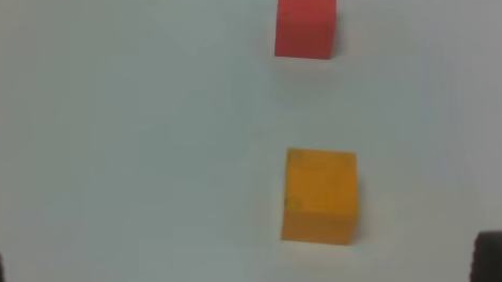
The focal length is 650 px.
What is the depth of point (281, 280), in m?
0.36
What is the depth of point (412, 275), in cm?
36.5
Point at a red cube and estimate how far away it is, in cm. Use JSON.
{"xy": [306, 16], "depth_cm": 43.9}
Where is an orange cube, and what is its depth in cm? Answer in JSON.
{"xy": [322, 194], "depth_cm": 35.7}
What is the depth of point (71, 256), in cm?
37.1
